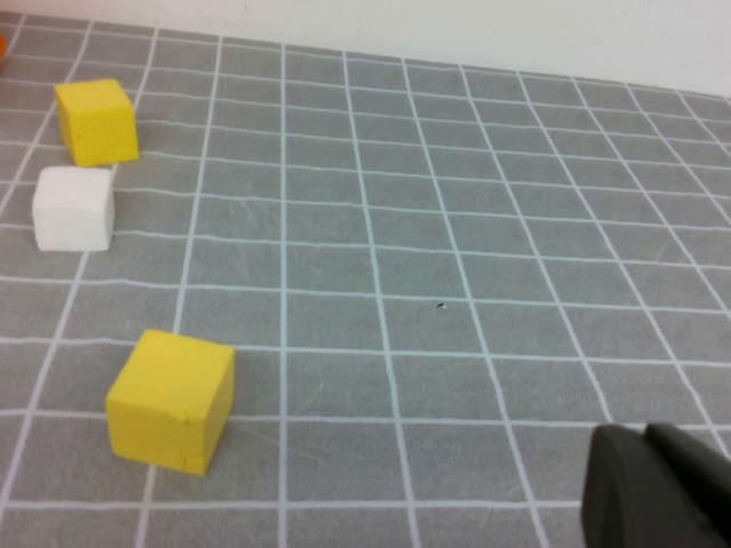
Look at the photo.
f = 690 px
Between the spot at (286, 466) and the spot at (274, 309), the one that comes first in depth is the spot at (286, 466).
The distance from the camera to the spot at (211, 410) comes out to 24.5 centimeters.
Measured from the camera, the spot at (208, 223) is 37.2 centimeters away.
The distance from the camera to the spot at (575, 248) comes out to 40.6 centimeters.
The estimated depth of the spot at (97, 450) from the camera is 26.1 centimeters.
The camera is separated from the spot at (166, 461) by 25.7 centimeters.
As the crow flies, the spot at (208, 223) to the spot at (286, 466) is 15.6 centimeters.
